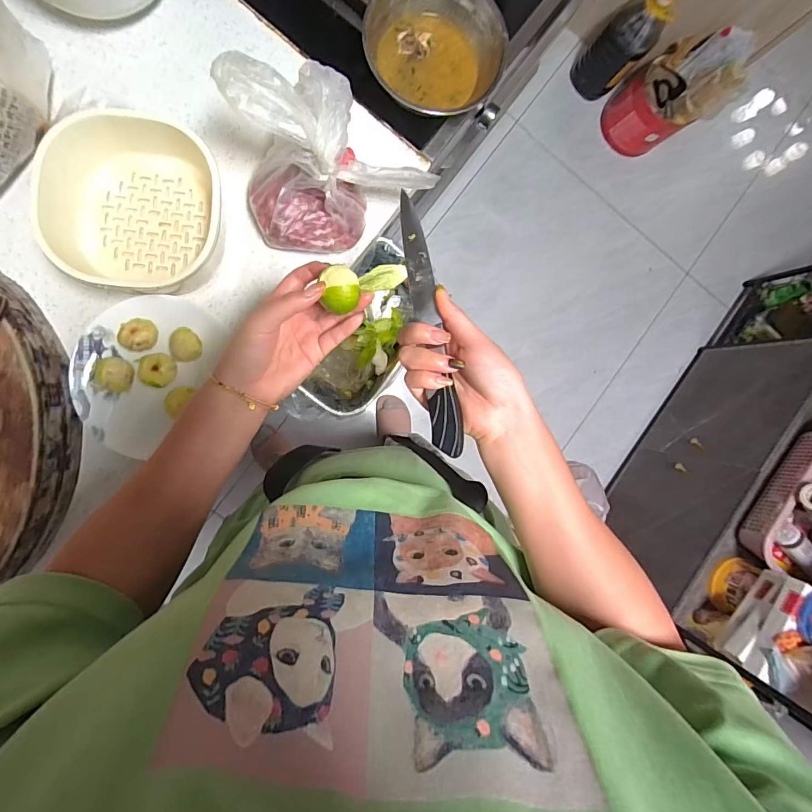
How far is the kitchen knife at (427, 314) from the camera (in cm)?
36.5
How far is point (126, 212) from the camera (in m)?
0.428
